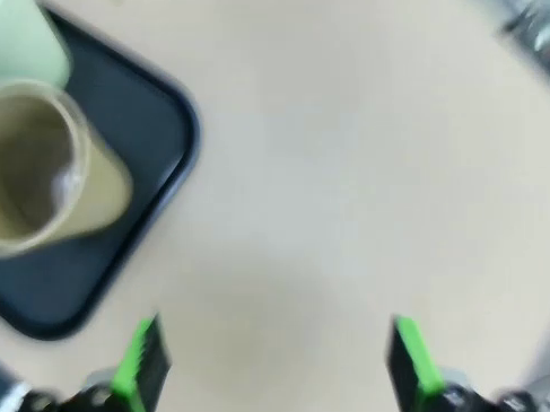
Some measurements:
Tell me how far into the scene pixel 265,347 sits, measured from the camera. It's 34.4 cm away.
For this image, is the camera closer to pixel 199,105 or not, when compared with pixel 19,23? Write 1 for yes and 0 for no. 0
How far into the scene is pixel 180,224, counting from the camera? Around 33.7 cm.
What's the spatial distance between pixel 199,105 and pixel 265,347? About 21.8 cm apart.
Assess if pixel 482,286 is at a larger distance from the camera than pixel 95,136. Write 1 for yes and 0 for no. 1
What is the distance between the camera and pixel 232,336? 33.9 cm.
